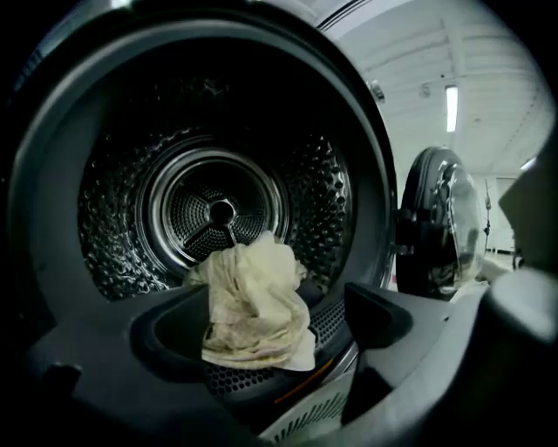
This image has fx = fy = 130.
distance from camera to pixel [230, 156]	46.1cm
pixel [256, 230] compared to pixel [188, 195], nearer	pixel [188, 195]
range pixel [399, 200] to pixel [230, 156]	54.2cm
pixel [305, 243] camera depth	49.9cm
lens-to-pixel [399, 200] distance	20.8cm
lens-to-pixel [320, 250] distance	43.0cm
